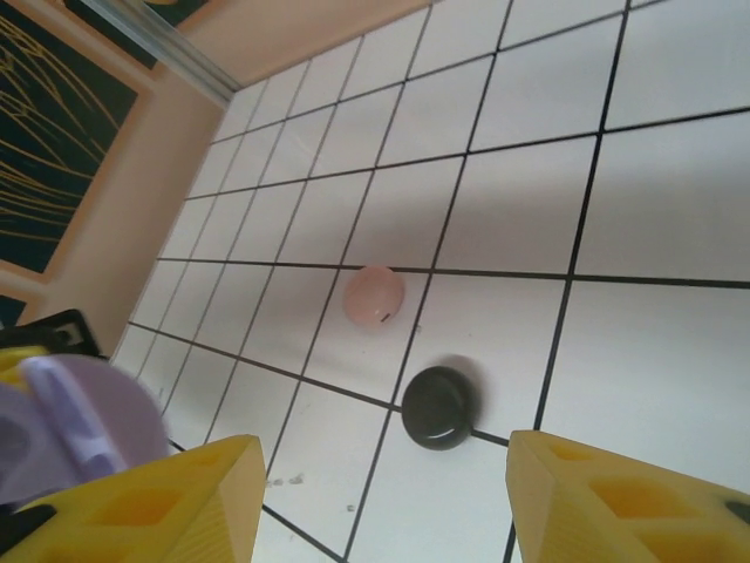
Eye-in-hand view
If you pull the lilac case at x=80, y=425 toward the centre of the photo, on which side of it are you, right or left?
right
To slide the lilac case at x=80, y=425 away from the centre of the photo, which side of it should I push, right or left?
right
